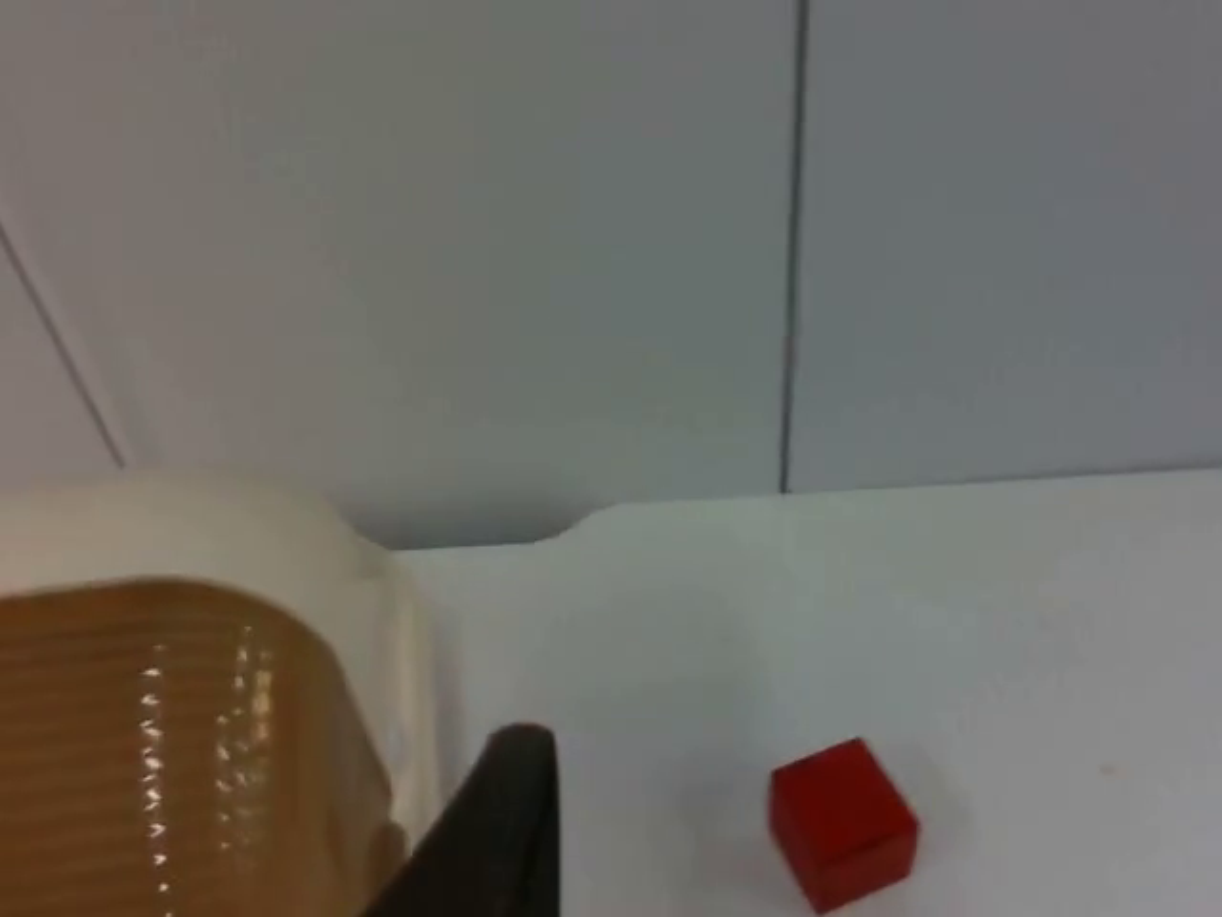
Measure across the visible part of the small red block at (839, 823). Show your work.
Real span: about 6.0 cm
Edges: (784, 851), (898, 794)
Span in the image = sqrt((898 - 784)^2 + (851 - 794)^2) = 127 px
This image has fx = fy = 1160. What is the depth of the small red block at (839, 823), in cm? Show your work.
Depth = focal length * real span / span in the image = 1160 * 6.0 / 127 = 54.8 cm
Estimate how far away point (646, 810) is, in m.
0.58
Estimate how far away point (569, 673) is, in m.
0.65
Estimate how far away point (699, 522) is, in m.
0.73
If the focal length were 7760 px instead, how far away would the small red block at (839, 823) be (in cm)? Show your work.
Depth = focal length * real span / span in the image = 7760 * 6.0 / 127 = 366.6 cm
